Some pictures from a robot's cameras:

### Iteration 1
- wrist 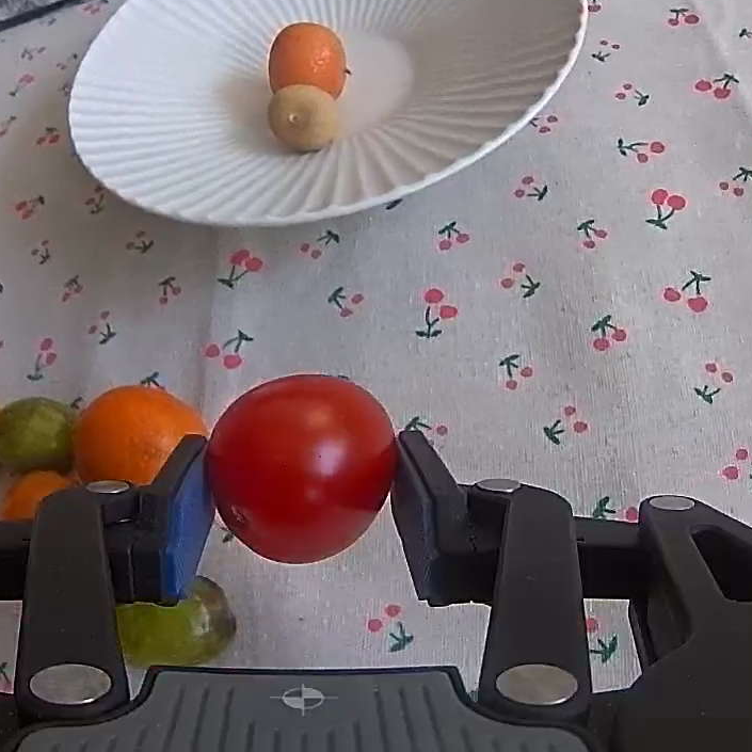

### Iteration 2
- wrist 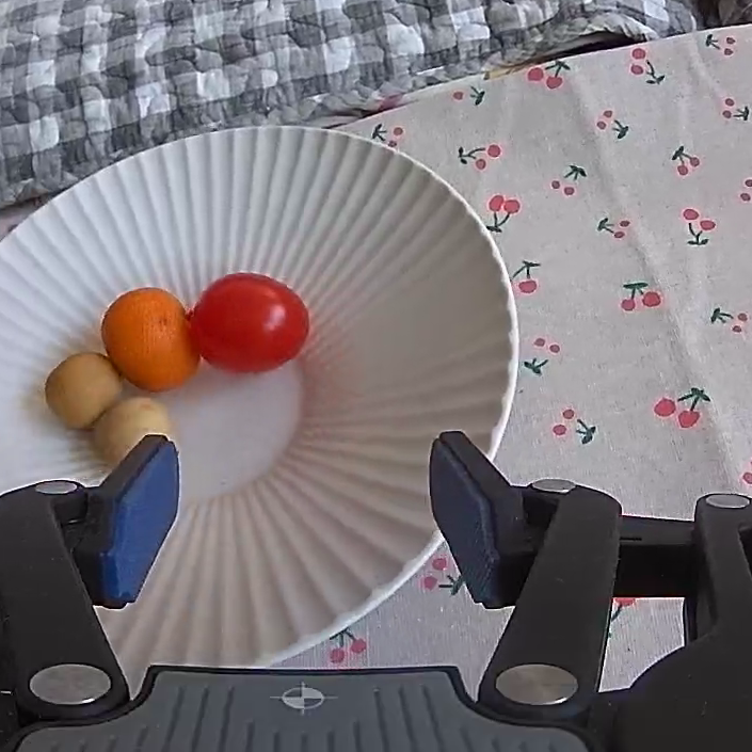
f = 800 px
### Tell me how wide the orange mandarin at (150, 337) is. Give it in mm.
The orange mandarin at (150, 337) measures 30 mm across.

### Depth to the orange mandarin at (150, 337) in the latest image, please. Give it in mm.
The orange mandarin at (150, 337) in the latest image is at a depth of 264 mm.

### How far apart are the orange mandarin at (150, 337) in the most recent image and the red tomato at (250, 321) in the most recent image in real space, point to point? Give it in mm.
The straight-line distance between the orange mandarin at (150, 337) in the most recent image and the red tomato at (250, 321) in the most recent image is 34 mm.

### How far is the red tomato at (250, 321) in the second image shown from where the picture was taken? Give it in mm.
The red tomato at (250, 321) in the second image shown lies at roughly 263 mm from the camera.

